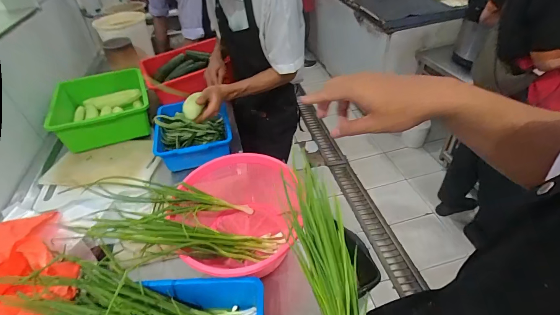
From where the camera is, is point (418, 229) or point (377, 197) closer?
point (418, 229)

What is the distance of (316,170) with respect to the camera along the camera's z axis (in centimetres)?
208.4

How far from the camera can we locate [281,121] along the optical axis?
1150 mm

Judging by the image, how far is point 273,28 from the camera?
0.823m

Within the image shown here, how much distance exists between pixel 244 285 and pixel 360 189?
5.060 feet

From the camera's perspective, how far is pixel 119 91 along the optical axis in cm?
121.6

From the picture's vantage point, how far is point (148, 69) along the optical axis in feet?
4.286

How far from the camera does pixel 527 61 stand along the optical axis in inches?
40.36

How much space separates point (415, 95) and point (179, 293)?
1.740 ft

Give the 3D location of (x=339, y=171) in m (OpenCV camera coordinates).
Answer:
(0.432, 0.105, 2.122)

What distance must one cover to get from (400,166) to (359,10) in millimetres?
1181

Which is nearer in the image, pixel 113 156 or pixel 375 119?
pixel 375 119

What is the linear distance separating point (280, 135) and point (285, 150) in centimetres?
6.9

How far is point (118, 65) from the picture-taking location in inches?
53.75

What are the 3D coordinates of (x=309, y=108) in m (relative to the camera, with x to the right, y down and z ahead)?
(0.225, -0.370, 2.203)

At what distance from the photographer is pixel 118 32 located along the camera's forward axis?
136.4 centimetres

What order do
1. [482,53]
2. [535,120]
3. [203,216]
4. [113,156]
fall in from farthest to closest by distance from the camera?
1. [482,53]
2. [113,156]
3. [203,216]
4. [535,120]

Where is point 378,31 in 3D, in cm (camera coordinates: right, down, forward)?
(66.4, -85.3, 196.4)

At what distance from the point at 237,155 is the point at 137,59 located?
0.999 metres

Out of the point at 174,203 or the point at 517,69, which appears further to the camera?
the point at 517,69

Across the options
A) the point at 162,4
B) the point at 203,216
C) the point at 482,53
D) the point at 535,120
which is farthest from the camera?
the point at 162,4

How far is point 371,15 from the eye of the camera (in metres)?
2.055

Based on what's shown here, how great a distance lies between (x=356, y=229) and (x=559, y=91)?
1111 millimetres
